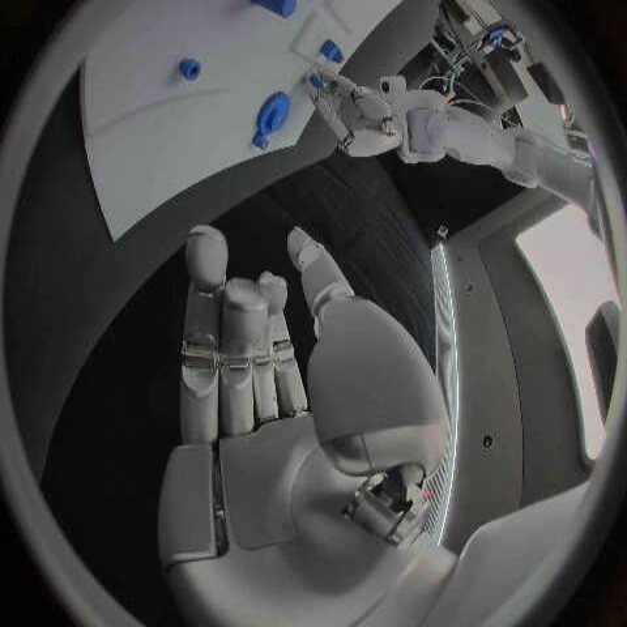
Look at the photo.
(1) Report the depth value at the surface at [188, 182]. Use m. Answer in JSON.
Solution: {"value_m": 0.179}
(2) The surface at [166, 244] and the surface at [171, 160]: which one is nearer to the camera? Answer in JSON.
Solution: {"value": "surface at [171, 160]"}
(3) From the camera's point of view, which is nearer: the surface at [191, 146] or the surface at [393, 301]? Answer in JSON.
Solution: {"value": "surface at [191, 146]"}
(4) Please give distance of the surface at [392, 264] from the surface at [427, 318]. Use m. Answer in JSON.
Solution: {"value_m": 0.738}
(5) need distance the surface at [166, 244] to the surface at [191, 146]
Use m. Answer in JSON.
Solution: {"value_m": 0.153}
(6) Give the depth of the surface at [392, 264] relative to the camera. Use m. Answer in JSON.
Solution: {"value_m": 1.529}
